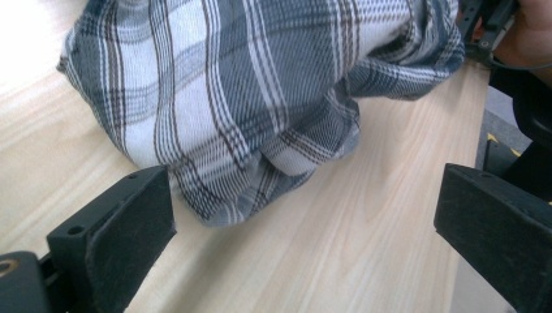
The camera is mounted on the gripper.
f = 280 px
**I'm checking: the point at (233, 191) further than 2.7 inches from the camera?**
yep

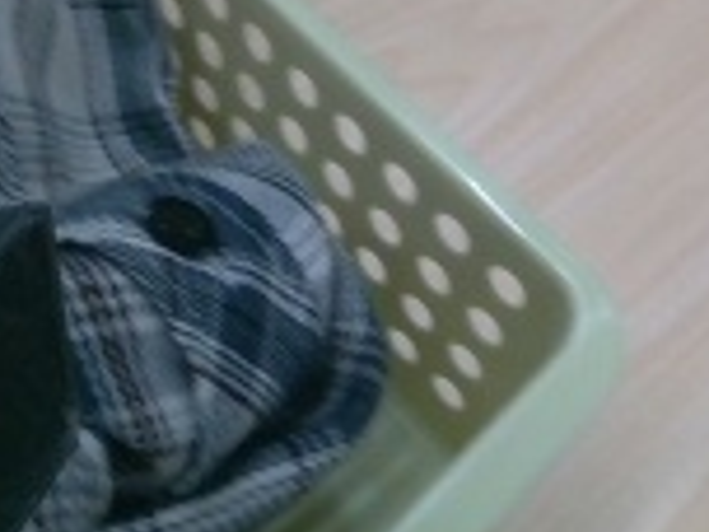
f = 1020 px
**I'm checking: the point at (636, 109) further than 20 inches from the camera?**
nope

